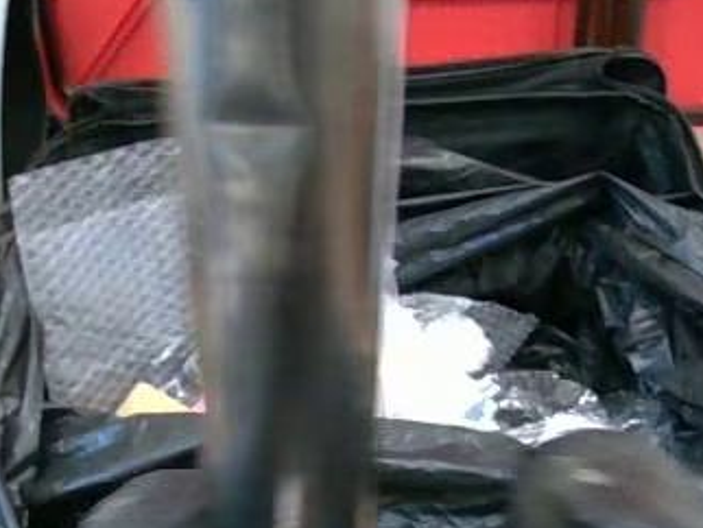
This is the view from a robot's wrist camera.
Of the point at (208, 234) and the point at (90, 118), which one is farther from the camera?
The point at (90, 118).
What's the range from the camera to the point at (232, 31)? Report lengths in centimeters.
7.0 cm.
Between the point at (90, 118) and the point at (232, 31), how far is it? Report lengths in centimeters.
66.9 cm.
